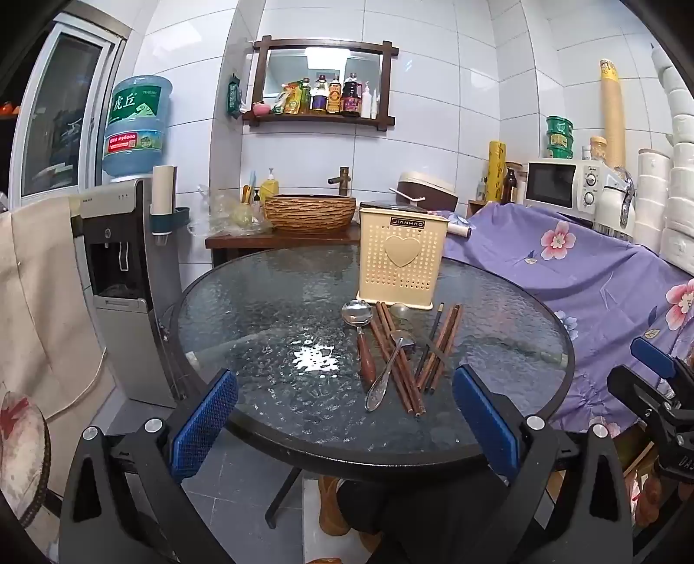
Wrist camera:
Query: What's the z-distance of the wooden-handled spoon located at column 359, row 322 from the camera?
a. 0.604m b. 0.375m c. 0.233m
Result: b
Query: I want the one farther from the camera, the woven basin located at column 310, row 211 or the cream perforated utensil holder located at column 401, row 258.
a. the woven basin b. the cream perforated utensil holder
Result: a
